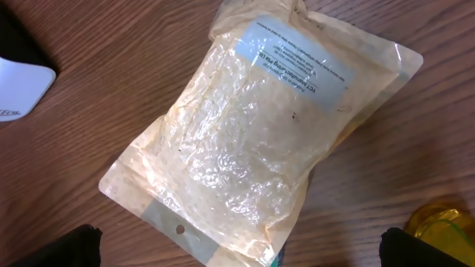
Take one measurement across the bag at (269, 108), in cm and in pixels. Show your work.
Actual size ~ 21.5 cm
Edge pixels: (181, 245), (329, 17)
Apparent size = sqrt((329 - 181)**2 + (245 - 17)**2) = 272 px
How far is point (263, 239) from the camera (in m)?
0.23
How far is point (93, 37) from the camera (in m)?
0.26
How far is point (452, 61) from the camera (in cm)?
19.2
